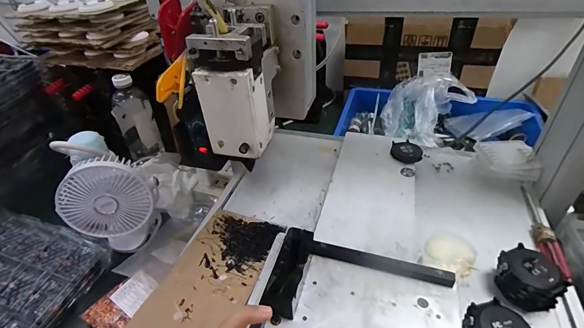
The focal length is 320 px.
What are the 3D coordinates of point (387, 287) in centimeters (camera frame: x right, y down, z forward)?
(9.8, 12.7, 34.7)

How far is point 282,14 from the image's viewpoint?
1.062 feet

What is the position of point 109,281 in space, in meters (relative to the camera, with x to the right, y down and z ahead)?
(-0.333, 0.214, 0.580)

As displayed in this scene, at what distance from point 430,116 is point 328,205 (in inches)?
17.87

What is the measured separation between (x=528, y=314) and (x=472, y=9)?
12.96 inches

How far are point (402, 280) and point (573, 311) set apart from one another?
183 mm

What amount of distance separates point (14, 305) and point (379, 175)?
2.029ft

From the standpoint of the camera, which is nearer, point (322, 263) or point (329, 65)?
point (322, 263)

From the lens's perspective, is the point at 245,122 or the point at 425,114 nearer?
the point at 245,122

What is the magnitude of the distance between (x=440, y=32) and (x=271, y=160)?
538mm

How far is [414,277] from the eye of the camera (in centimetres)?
35.3

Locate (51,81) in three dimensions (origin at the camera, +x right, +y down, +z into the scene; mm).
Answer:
(-638, -218, 816)

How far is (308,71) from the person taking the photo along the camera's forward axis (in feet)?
1.290

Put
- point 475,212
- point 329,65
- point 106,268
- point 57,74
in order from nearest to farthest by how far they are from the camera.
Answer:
1. point 475,212
2. point 106,268
3. point 57,74
4. point 329,65

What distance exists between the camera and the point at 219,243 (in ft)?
1.455

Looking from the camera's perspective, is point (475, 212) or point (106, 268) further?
point (106, 268)

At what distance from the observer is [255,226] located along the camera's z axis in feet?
1.463

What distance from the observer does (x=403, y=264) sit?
0.355m

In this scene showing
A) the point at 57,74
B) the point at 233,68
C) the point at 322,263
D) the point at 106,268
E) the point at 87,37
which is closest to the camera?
the point at 233,68

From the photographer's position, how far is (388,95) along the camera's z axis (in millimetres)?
853

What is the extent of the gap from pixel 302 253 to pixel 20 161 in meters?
0.817

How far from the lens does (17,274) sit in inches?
22.07

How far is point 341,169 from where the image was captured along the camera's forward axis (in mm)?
528
